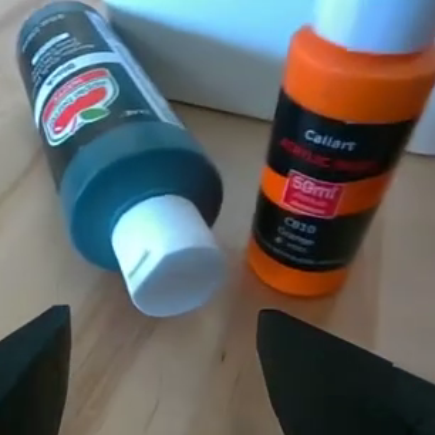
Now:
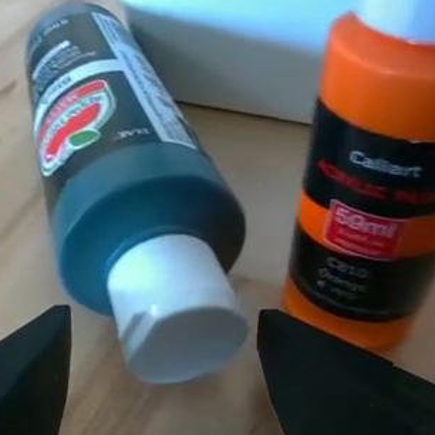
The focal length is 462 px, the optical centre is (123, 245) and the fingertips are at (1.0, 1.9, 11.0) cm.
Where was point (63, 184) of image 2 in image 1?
[74, 151]
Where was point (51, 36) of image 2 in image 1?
[48, 27]
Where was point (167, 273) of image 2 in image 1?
[164, 223]
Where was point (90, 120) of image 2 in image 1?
[98, 99]
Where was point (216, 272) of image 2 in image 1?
[202, 223]
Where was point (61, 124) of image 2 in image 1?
[69, 102]
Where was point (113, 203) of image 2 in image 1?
[120, 168]
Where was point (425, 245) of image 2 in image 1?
[358, 205]
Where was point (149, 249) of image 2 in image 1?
[148, 205]
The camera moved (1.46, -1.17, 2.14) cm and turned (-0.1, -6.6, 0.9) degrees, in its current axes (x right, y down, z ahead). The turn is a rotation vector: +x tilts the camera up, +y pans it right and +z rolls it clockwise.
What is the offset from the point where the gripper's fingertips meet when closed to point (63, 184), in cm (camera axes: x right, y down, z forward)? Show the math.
Same point in image 1: (74, 151)
Lens distortion: small
Without the rotation = (74, 151) rotated by (0.1, 6.6, -0.9) degrees = (126, 151)
Parallax in x = 126 - 63 = 63 px
Pixels from centre = 126 - 123 = 3 px
Depth = (focal length · move right - pixels from centre · move ahead) / parallax = (462 · 1.46 - 3 · 2.14) / 63 = (674.52 - 6.42) / 63 = 668.1 / 63 = 10.6 cm
Right of the camera = (x - centre x) · depth / focal length = (63 - 123) · 10.6 / 462 = -1.4 cm
Down from the camera = (y - centre y) · depth / focal length = (184 - 245) · 10.6 / 462 = -1.4 cm
Offset = (right, down, depth) - fingertips = (-1.4, -1.4, 10.6) - (1.0, 1.9, 11.0) = (-2.4, -3.3, -0.4) cm
Between the fingers? no
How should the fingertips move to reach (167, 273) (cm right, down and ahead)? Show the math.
Same point in image 1: (164, 223)
Lens distortion: small
Without the rotation = (164, 223) rotated by (0.1, 6.6, -0.9) degrees = (218, 221)
Parallax in y = 221 - 273 = -52 px
Pixels from centre = 221 - 245 = -24 px
Depth = (focal length · move down - pixels from centre · move ahead) / parallax = (462 · (-1.17) - (-24) · 2.14) / (-52) = (-540.54 - (-51.36)) / (-52) = -489.18 / (-52) = 9.4 cm
Right of the camera = (x - centre x) · depth / focal length = (167 - 123) · 9.4 / 462 = 0.9 cm
Down from the camera = (y - centre y) · depth / focal length = (273 - 245) · 9.4 / 462 = 0.6 cm
Offset = (right, down, depth) - fingertips = (0.9, 0.6, 9.4) - (1.0, 1.9, 11.0) = (-0.1, -1.3, -1.6) cm
Between the fingers? maybe
